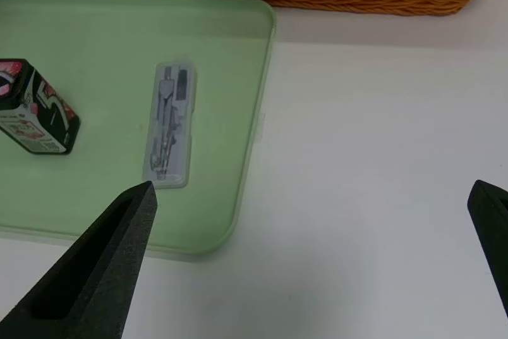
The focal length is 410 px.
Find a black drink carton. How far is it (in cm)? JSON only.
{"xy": [24, 108], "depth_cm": 30.4}
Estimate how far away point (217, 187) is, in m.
0.341
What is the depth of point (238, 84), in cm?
38.0
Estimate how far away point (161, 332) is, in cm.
30.1
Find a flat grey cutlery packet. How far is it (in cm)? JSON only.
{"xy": [170, 124], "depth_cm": 35.5}
